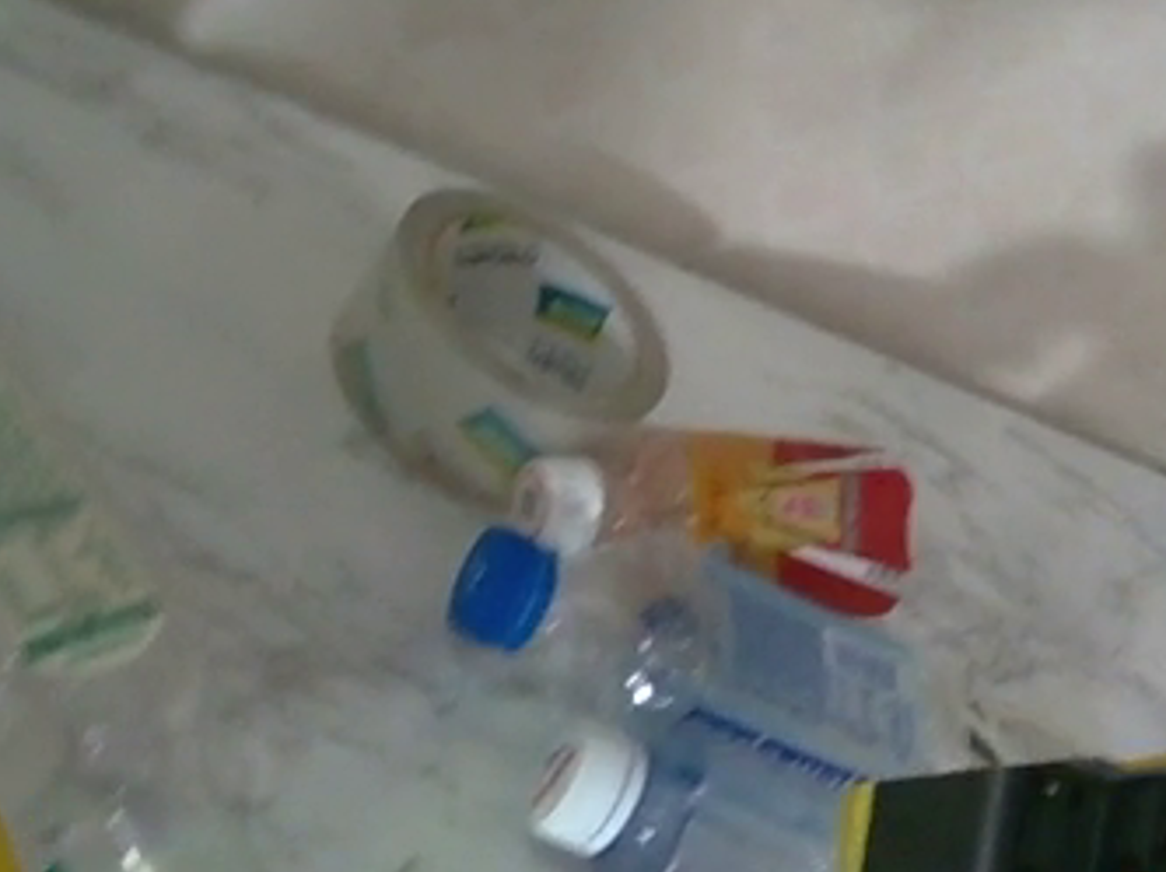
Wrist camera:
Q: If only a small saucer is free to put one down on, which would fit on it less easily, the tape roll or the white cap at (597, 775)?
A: The tape roll
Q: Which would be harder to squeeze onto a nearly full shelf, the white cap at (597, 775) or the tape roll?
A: The tape roll
